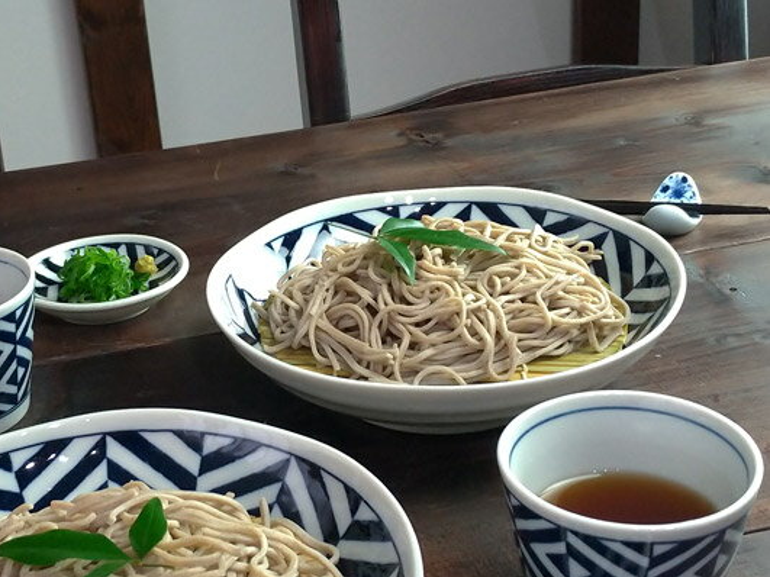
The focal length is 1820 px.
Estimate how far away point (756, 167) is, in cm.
96.9
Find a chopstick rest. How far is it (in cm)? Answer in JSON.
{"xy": [669, 210], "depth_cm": 87.9}
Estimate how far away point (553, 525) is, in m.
0.58
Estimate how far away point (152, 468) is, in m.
0.67
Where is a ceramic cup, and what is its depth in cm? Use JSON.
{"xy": [625, 555], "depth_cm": 56.6}
